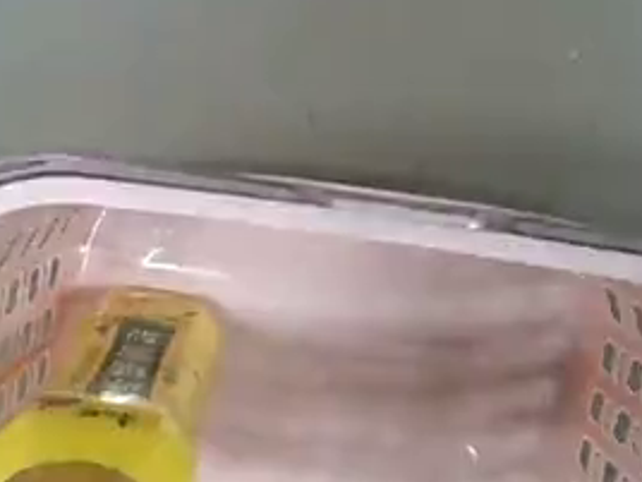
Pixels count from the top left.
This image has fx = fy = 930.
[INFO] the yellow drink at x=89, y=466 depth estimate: 10 inches
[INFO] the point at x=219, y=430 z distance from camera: 17 inches
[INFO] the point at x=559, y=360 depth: 17 inches
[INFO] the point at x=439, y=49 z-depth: 16 inches
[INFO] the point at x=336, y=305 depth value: 16 inches
